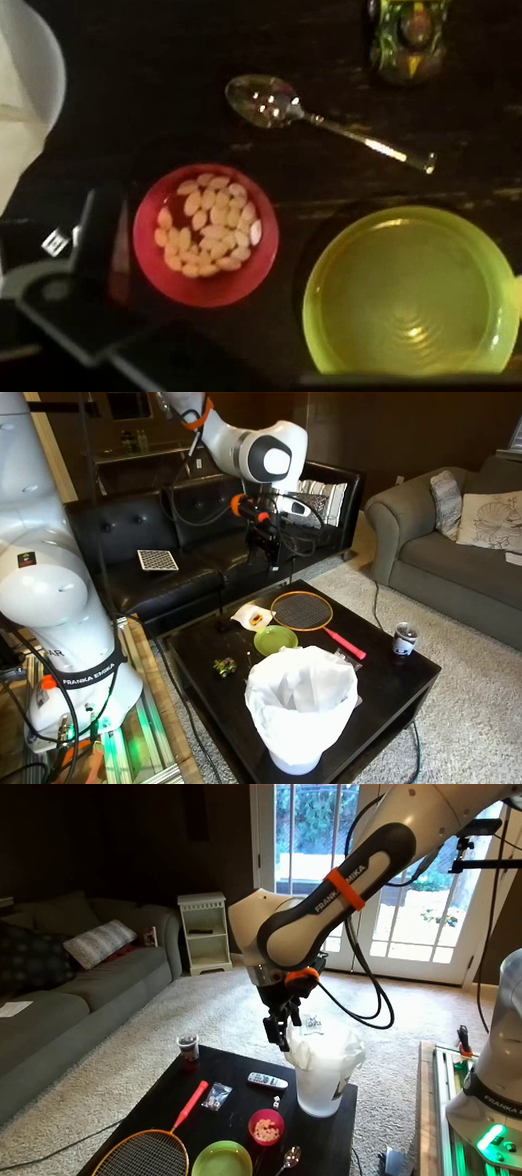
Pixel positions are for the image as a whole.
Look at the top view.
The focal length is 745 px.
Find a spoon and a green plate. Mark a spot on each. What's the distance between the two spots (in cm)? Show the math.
Spoon: at (327, 127), depth: about 65.2 cm
Green plate: at (413, 296), depth: about 65.7 cm
Gap across the image: about 16.8 cm
Depth gap = 65.7 - 65.2 = 0.5 cm
Straight-line distance = sqrt(gap across the image^2 + depth gap^2) = sqrt(16.8^2 + 0.5^2) = 16.8 cm
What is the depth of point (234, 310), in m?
0.67
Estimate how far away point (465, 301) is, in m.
0.65
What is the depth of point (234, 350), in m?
0.67
